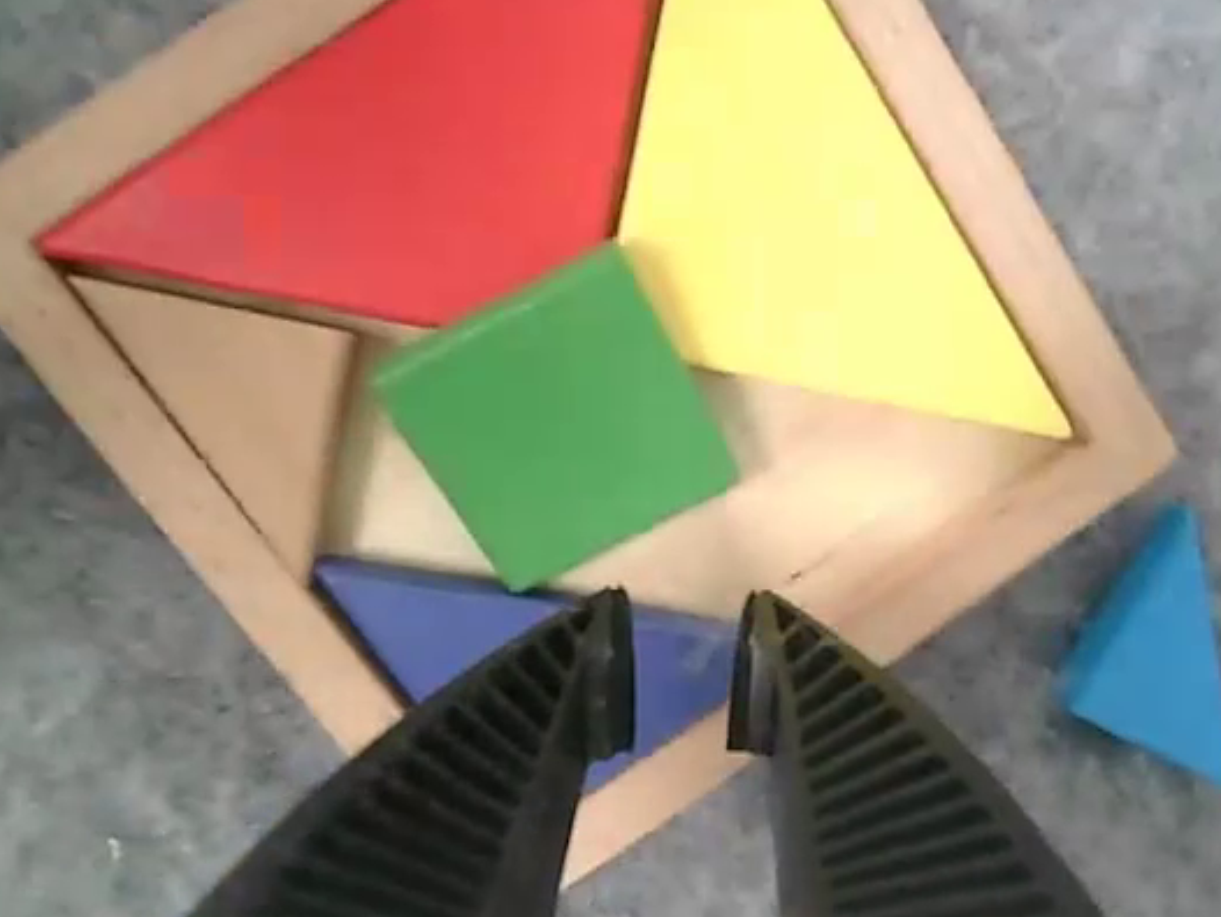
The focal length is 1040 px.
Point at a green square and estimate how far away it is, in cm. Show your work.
Position in the image: (555, 416)
Opposite edges: (437, 486), (680, 359)
Apparent size = √((680 − 437)² + (486 − 359)²) = 274 px
Physical size ≈ 3.6 cm
Distance = focal length × physical size / apparent size = 1040 × 3.6 / 274 = 13.7 cm
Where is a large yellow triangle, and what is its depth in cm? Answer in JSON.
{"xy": [806, 207], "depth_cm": 14.0}
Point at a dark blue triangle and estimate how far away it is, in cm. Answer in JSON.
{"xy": [446, 611], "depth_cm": 14.2}
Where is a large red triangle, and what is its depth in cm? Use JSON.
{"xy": [437, 135], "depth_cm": 13.2}
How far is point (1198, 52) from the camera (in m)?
0.155
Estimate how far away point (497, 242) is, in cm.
13.5
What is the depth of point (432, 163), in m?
0.133
